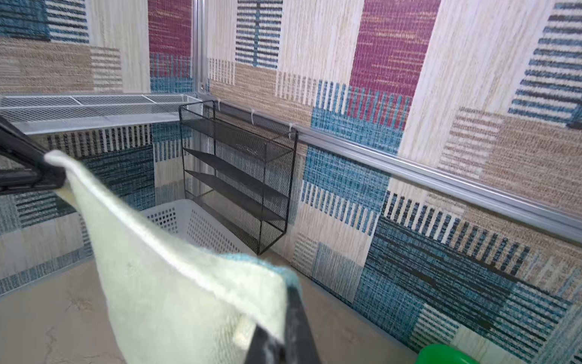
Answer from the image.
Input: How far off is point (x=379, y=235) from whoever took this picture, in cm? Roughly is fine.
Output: 62cm
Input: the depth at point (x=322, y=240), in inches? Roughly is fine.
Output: 28in
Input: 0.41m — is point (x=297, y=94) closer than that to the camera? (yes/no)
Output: No
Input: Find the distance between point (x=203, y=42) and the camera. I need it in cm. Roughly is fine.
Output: 75cm
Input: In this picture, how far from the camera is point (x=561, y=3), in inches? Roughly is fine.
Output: 14in
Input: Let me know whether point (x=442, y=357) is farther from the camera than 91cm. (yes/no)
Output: No
